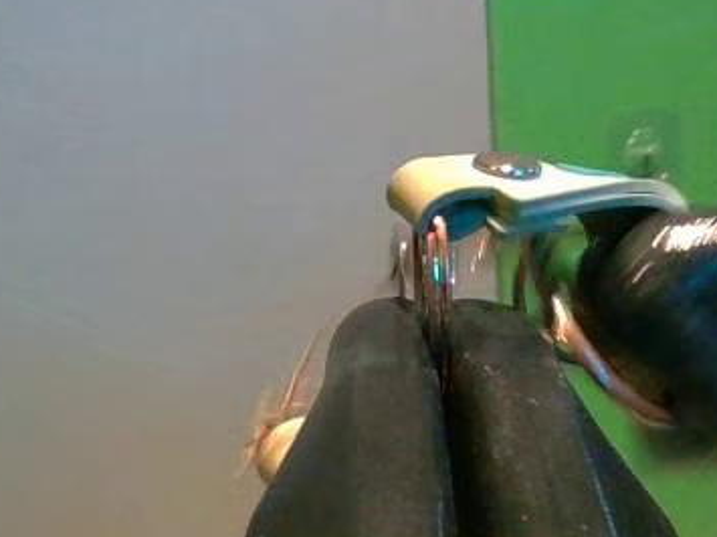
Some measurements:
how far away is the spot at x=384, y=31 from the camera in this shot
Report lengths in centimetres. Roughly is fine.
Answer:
~41 centimetres
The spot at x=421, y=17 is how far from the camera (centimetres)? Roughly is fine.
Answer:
~41 centimetres
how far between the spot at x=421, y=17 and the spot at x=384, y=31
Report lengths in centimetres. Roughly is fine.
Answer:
~2 centimetres
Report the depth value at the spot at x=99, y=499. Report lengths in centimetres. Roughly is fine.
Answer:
~43 centimetres
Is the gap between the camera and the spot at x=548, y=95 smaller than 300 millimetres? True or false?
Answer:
False
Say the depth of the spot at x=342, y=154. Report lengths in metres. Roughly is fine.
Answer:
~0.42 metres
